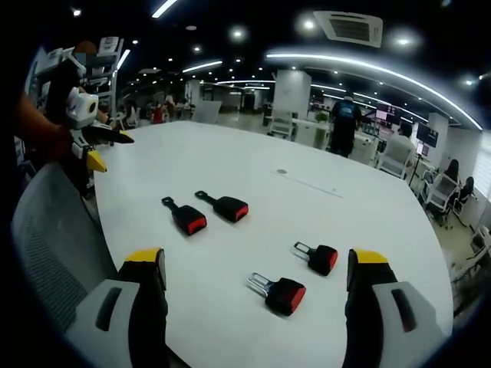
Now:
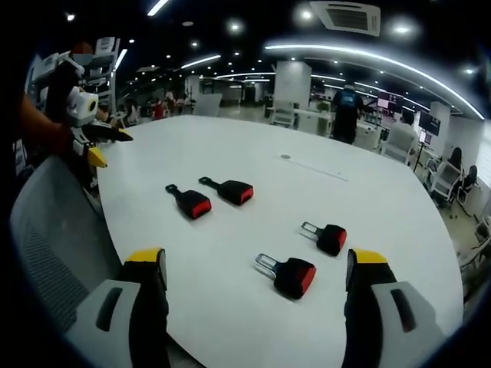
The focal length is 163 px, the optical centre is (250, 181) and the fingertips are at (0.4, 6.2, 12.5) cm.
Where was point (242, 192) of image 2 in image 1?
[237, 209]
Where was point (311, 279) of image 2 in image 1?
[300, 299]
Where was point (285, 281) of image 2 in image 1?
[276, 299]
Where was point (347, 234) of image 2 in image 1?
[338, 255]
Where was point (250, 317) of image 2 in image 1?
[242, 331]
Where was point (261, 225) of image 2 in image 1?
[255, 243]
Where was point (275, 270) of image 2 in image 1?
[266, 288]
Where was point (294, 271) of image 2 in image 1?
[285, 291]
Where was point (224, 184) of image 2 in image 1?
[220, 200]
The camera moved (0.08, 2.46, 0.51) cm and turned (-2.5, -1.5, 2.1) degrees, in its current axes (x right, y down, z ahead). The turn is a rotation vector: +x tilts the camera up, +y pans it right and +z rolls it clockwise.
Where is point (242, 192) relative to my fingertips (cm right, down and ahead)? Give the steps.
In image 1: (237, 209)
Lens distortion: too large to triangulate
Depth ≈ 35.0 cm
Right of the camera = (x - centre x) * depth / focal length = (242 - 250) * 35.0 / 163 = -1.7 cm
Down from the camera = (y - centre y) * depth / focal length = (192 - 181) * 35.0 / 163 = 2.4 cm
From the fingertips = (right, down, depth) - fingertips = (-1.7, 2.4, 35.0) - (0.4, 6.2, 12.5) = (-2.1, -3.8, 22.5) cm
Would closing now pinch that exact spot? no
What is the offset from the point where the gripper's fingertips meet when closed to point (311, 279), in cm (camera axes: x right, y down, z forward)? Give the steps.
In image 1: (300, 299)
Lens distortion: too large to triangulate
Depth ≈ 17.7 cm
Right of the camera ≈ 8.1 cm
Down from the camera ≈ 13.2 cm
From the fingertips = (right, down, depth) - fingertips = (8.1, 13.2, 17.7) - (0.4, 6.2, 12.5) = (7.7, 7.0, 5.2) cm
Would closing now pinch that exact spot? no
